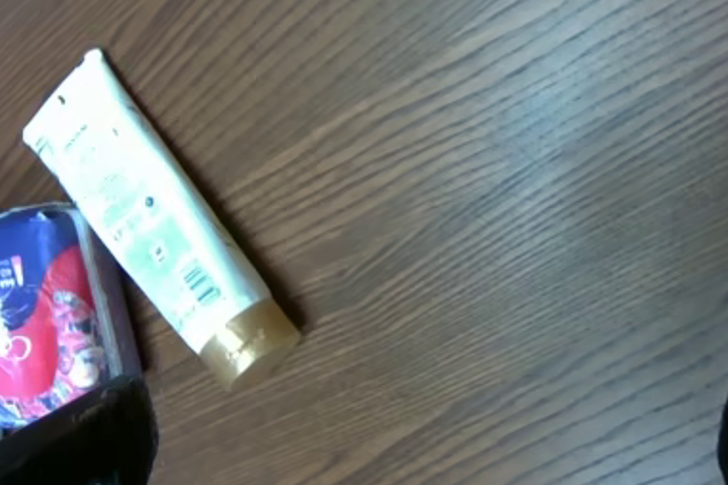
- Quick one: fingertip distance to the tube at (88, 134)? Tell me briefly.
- Around 33.7 centimetres to the tube.
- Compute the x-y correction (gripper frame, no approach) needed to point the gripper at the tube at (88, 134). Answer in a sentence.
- Shift 20.2 centimetres to the left and 5.2 centimetres down.
